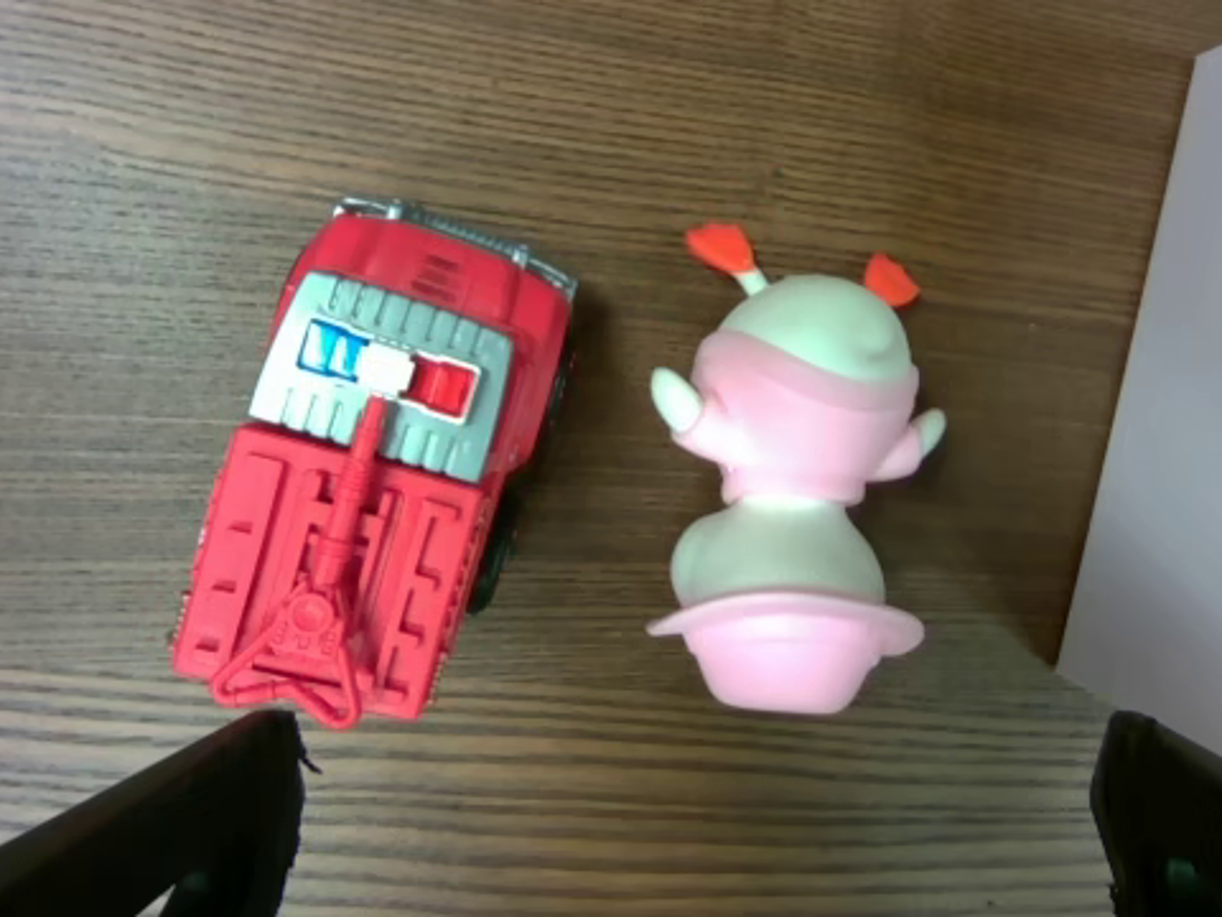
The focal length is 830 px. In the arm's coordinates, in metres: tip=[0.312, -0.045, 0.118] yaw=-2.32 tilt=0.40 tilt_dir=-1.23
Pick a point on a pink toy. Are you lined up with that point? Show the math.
Pink toy: pixel (790, 408)
Going straight down, the gripper lands at: (605, 535)
Gap right in the picture ~ 0.037 m
Gap up in the picture ~ 0.036 m
Picture right, in the arm's axes = (cos(yaw), sin(yaw)) = (cos(-2.32), sin(-2.32)) = (-0.681, -0.732)
Picture up, in the arm's axes = (-sin(yaw), cos(yaw)) = (0.732, -0.681)
Move = gap right * picture right + gap up * picture up = 0.037 * (-0.681, -0.732) + 0.036 * (0.732, -0.681) = (0.001, -0.052) m
Goal = tip + move = (0.312, -0.045) + (0.001, -0.052) = (0.313, -0.097) m
Length of the move = sqrt(0.001**2 + (-0.052)**2) = 0.052 m
Lined up (within 0.02 m)? 0.052 >= 0.02, so no
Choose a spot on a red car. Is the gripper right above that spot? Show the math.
Red car: pixel (360, 518)
Going straight down, the gripper lands at: (605, 535)
Gap right in the picture ~ -0.049 m
Gap up in the picture ~ 0.017 m
Picture right, in the arm's axes = (cos(yaw), sin(yaw)) = (cos(-2.32), sin(-2.32)) = (-0.681, -0.732)
Picture up, in the arm's axes = (-sin(yaw), cos(yaw)) = (0.732, -0.681)
Move = gap right * picture right + gap up * picture up = -0.049 * (-0.681, -0.732) + 0.017 * (0.732, -0.681) = (0.046, 0.024) m
Goal = tip + move = (0.312, -0.045) + (0.046, 0.024) = (0.358, -0.021) m
Length of the move = sqrt(0.046**2 + 0.024**2) = 0.052 m
Lined up (within 0.02 m)? 0.052 >= 0.02, so no
